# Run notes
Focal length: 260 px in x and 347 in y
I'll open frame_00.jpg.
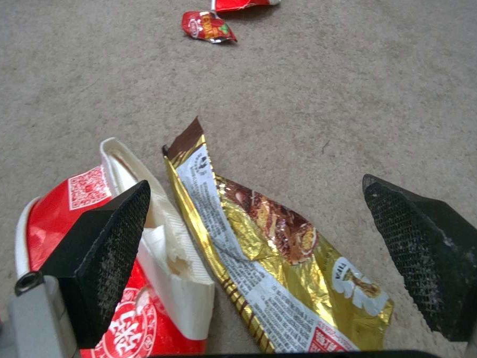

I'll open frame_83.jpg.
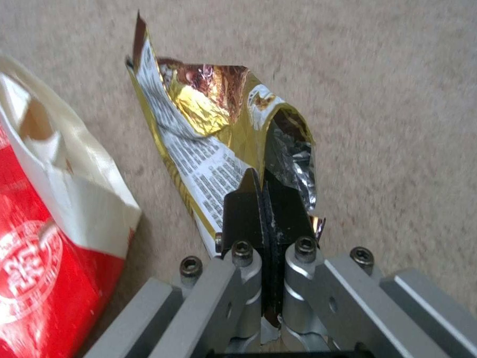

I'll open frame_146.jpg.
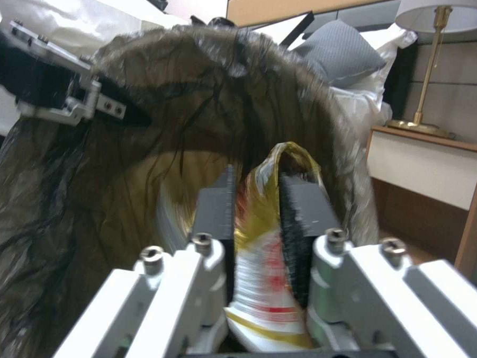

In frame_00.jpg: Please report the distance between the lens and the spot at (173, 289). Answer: about 12.5 cm
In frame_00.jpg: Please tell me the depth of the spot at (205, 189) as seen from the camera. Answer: about 19.4 cm
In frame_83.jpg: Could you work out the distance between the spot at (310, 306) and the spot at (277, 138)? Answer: about 7.1 cm
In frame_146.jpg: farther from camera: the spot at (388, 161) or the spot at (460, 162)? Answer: the spot at (388, 161)
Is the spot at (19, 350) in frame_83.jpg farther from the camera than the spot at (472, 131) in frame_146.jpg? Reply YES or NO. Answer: NO
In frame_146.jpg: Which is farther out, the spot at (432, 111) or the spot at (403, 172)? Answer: the spot at (432, 111)
